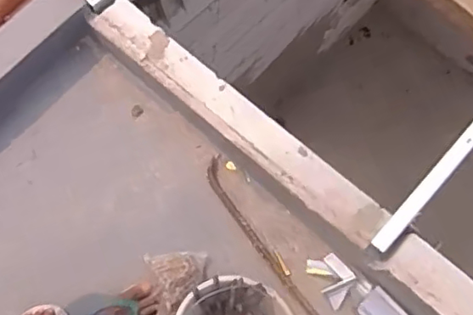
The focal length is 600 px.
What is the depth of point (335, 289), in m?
1.294
